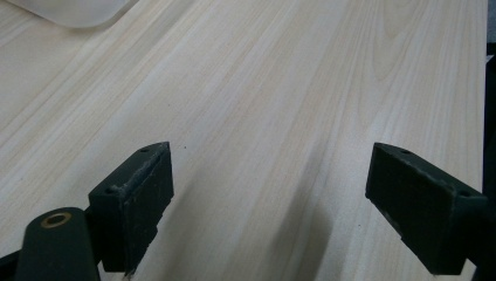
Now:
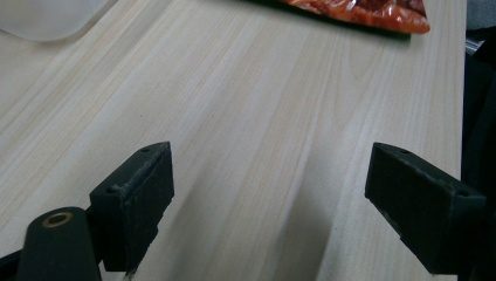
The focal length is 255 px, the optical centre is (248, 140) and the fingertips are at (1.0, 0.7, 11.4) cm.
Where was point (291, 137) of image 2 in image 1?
[316, 133]
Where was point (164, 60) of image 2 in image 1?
[192, 52]
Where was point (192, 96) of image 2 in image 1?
[219, 88]
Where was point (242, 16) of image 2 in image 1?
[267, 14]
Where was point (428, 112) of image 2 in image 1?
[450, 117]
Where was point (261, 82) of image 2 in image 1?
[286, 79]
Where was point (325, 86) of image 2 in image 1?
[349, 85]
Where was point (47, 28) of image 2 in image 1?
[80, 15]
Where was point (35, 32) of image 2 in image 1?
[67, 18]
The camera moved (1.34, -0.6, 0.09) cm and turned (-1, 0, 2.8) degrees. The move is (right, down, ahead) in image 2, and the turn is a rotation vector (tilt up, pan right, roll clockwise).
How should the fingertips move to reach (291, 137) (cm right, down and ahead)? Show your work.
In image 1: (316, 133)
Lens distortion: small
Without the rotation = (316, 133) rotated by (1, 0, -2.8) degrees = (316, 125)
Disparity in x = 316 - 291 = 25 px
Pixels from centre = 316 - 248 = 68 px
Depth = (focal length * move right - pixels from centre * move ahead) / disparity = (255 * 1.34 - 68 * 0.09) / 25 = (341.7 - 6.12) / 25 = 335.58 / 25 = 13.4 cm
Right of the camera = (x - centre x) * depth / focal length = (291 - 248) * 13.4 / 255 = 2.3 cm
Down from the camera = (y - centre y) * depth / focal length = (137 - 140) * 13.4 / 255 = -0.2 cm
From the fingertips = (right, down, depth) - fingertips = (2.3, -0.2, 13.4) - (1.0, 0.7, 11.4) = (1.3, -0.9, 2.0) cm
Between the fingers? no
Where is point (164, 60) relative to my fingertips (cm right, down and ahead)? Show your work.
In image 1: (192, 52)
Lens distortion: small
Without the rotation = (192, 52) rotated by (1, 0, -2.8) degrees = (187, 50)
Disparity in x = 187 - 164 = 23 px
Pixels from centre = 187 - 248 = -61 px
Depth = (focal length * move right - pixels from centre * move ahead) / disparity = (255 * 1.34 - (-61) * 0.09) / 23 = (341.7 - (-5.49)) / 23 = 347.19 / 23 = 15.1 cm
Right of the camera = (x - centre x) * depth / focal length = (164 - 248) * 15.1 / 255 = -5.0 cm
Down from the camera = (y - centre y) * depth / focal length = (60 - 140) * 15.1 / 255 = -4.7 cm
From the fingertips = (right, down, depth) - fingertips = (-5.0, -4.7, 15.1) - (1.0, 0.7, 11.4) = (-6.0, -5.4, 3.7) cm
Between the fingers? no
